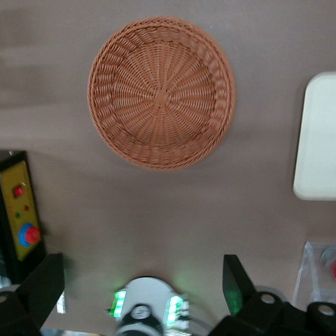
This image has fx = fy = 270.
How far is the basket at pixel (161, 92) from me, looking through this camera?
56.9 centimeters
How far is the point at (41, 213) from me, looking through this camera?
73.3 centimeters
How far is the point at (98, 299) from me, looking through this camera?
81.9 centimeters
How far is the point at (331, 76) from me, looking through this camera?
52.9 centimeters
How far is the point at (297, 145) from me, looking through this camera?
58.5 centimeters
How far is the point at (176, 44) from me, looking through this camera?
53.2 centimeters
